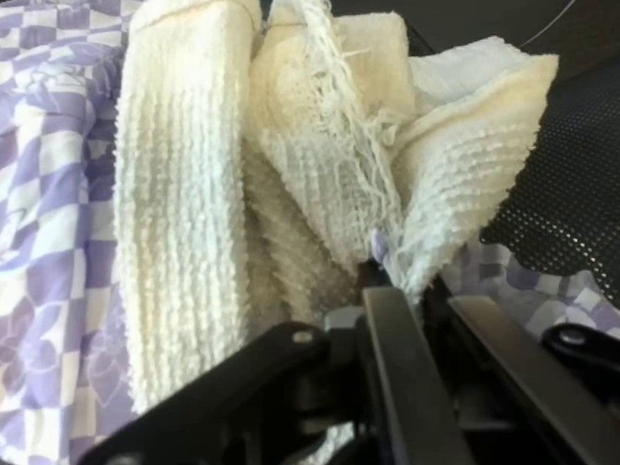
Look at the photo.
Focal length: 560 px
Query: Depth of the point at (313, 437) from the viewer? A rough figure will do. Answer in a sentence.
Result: Along the camera's viewing axis, the point at (313, 437) is 12 centimetres out.
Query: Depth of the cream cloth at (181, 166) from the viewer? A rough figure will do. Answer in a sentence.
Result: Along the camera's viewing axis, the cream cloth at (181, 166) is 15 centimetres out.
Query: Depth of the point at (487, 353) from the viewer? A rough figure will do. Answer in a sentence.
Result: Along the camera's viewing axis, the point at (487, 353) is 11 centimetres out.
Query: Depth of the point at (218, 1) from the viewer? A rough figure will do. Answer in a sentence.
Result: Along the camera's viewing axis, the point at (218, 1) is 16 centimetres out.
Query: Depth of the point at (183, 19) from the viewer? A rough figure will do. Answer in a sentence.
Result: Along the camera's viewing axis, the point at (183, 19) is 16 centimetres out.
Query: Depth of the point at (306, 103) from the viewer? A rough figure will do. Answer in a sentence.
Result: Along the camera's viewing axis, the point at (306, 103) is 16 centimetres out.
